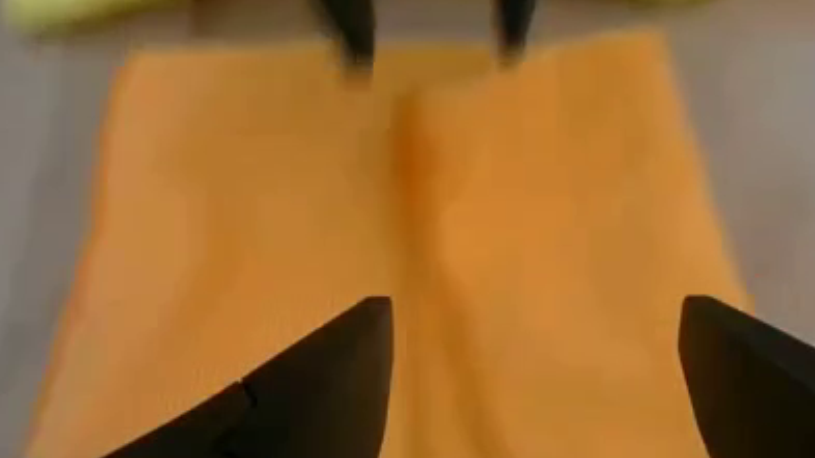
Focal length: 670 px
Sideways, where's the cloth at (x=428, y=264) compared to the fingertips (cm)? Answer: left by 3.0
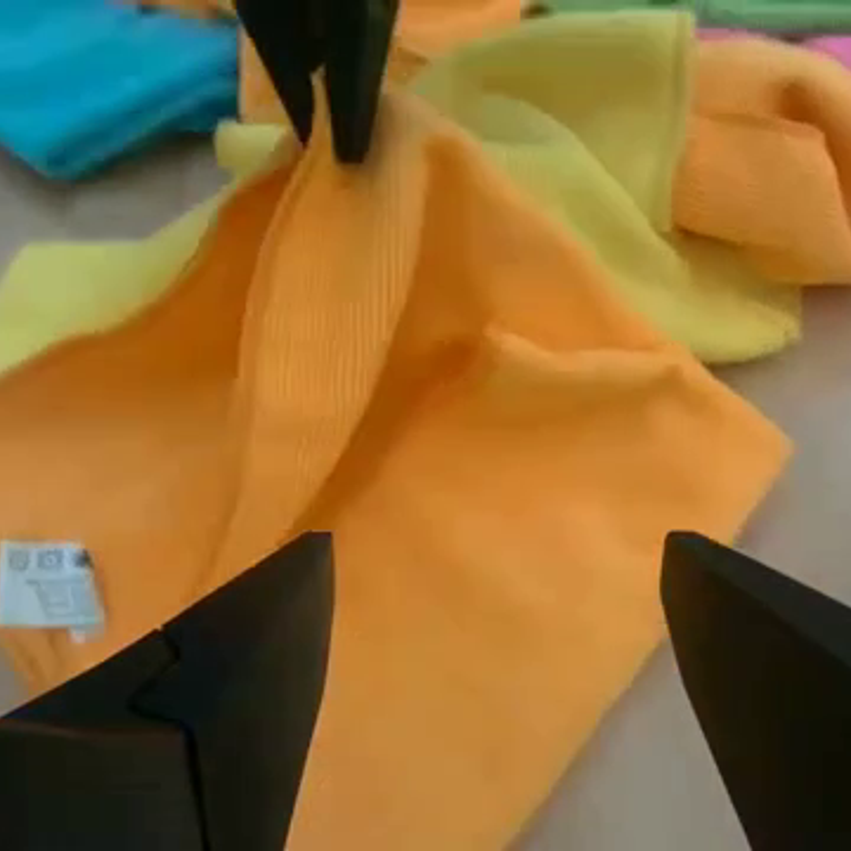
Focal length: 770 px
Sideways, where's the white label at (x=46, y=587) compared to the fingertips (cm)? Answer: left by 11.3
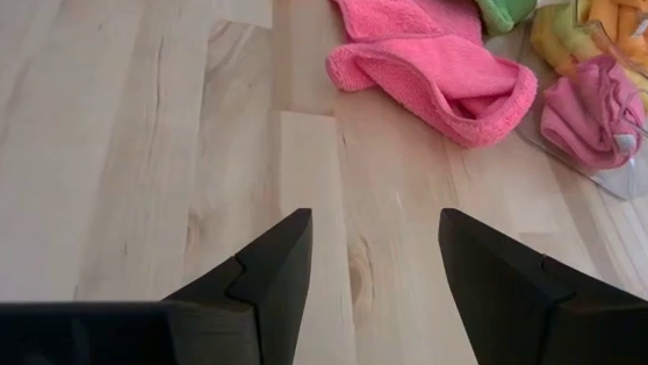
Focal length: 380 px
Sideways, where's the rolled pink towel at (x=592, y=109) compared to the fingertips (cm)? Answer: right by 20.6
